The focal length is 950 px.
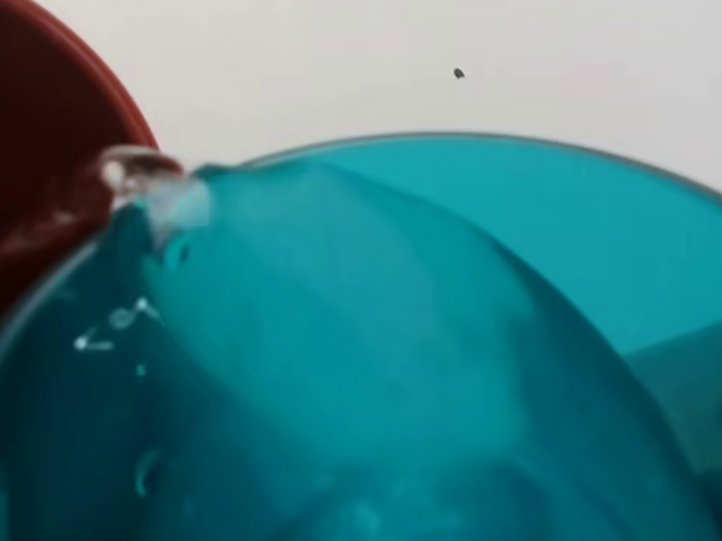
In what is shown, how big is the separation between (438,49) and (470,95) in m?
0.02

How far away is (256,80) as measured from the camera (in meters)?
0.26

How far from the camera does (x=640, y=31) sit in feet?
1.13

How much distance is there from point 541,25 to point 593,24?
0.03 meters

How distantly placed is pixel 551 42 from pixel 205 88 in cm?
12.9

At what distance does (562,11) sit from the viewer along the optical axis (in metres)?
0.33

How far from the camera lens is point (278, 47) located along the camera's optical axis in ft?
0.87

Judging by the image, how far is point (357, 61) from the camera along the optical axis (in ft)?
0.91

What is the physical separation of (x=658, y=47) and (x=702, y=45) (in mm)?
24

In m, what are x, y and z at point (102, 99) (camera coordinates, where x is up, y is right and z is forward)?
(0.027, -0.041, 0.153)

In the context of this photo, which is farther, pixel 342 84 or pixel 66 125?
pixel 342 84

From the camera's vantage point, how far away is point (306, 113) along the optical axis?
0.27 meters

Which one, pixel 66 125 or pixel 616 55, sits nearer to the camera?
pixel 66 125

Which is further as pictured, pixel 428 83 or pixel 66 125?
pixel 428 83

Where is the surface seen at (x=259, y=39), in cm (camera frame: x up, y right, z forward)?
(6.4, -2.8, 26.4)

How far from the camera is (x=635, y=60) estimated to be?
339 millimetres

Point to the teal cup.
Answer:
[409, 406]

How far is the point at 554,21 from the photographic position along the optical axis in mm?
323
